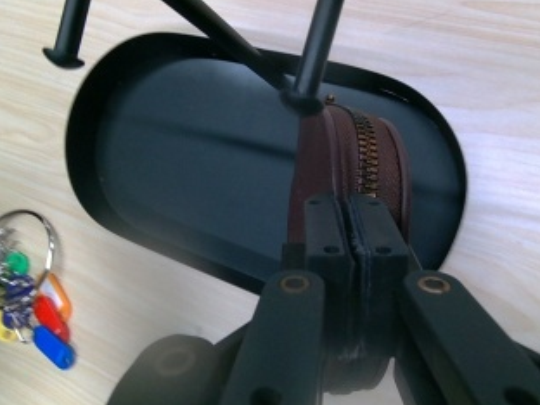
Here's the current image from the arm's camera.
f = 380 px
1. Out of the pouch at (353, 167) and the keys at (16, 282), which one is the farther away?
keys
2. Let me know the depth of the tray at (87, 123). Answer in millimetres. Number only.
321
3. Check whether pixel (135, 201) lies at a greater depth than pixel (495, 96).
yes
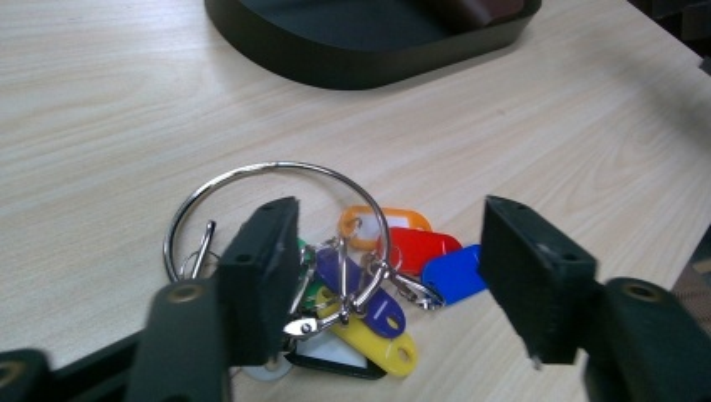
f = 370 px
4. Out of pixel (461, 114) and the tags at (420, 248), which one is the farther away?
pixel (461, 114)
5. Let me know the depth of pixel (265, 144). Answer in millimetres. Number only.
184
6. Check whether pixel (550, 205) lies at a greater depth than pixel (403, 337).
yes
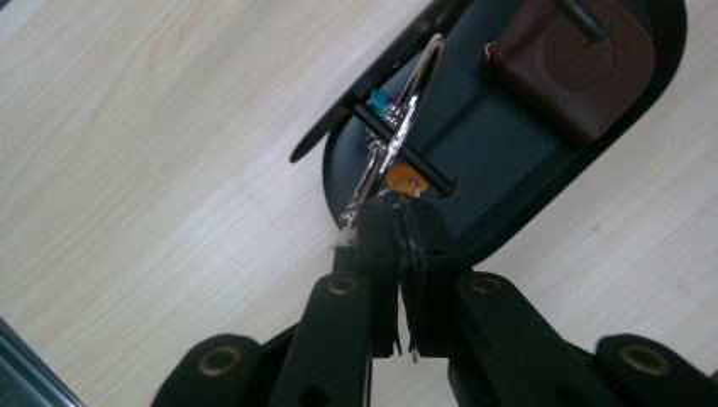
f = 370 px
7. Let me know the depth of pixel (75, 85). Answer in millimetres. Number only.
289
8. Check whether pixel (441, 255) lies at a greater depth than pixel (590, 278).
no
